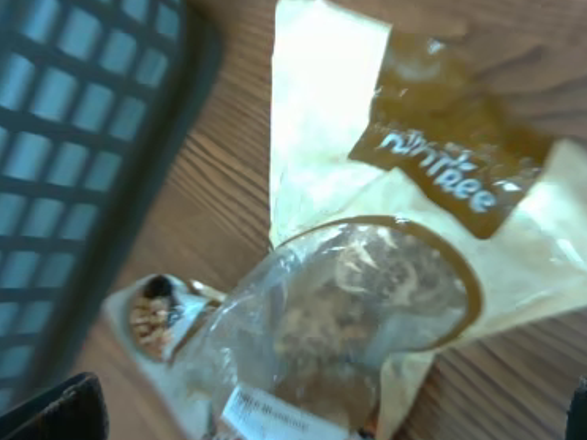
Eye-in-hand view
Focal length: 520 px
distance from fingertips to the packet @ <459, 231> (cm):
10
